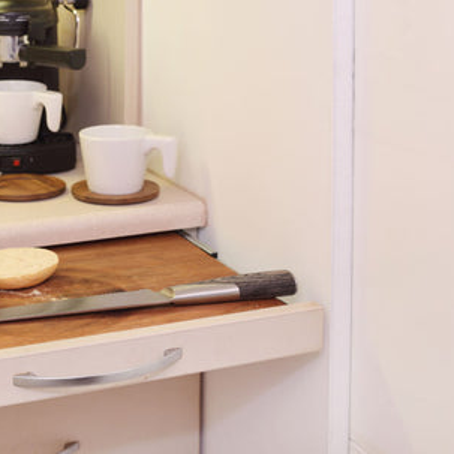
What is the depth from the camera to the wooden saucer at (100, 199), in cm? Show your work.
Opposite edges: (71, 193), (159, 193)
Actual size across the line of sight ≈ 11.3 cm
Apparent size = 159 - 71 = 88 px
Focal length ≈ 1000 px
Distance from the camera = focal length * actual size / apparent size = 1000 * 11.3 / 88 = 128.4 cm
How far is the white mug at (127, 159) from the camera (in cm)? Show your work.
Opposite edges: (80, 154), (177, 154)
Actual size across the line of sight ≈ 12.4 cm
Apparent size = 177 - 80 = 97 px
Distance from the camera = focal length * actual size / apparent size = 1000 * 12.4 / 97 = 127.8 cm
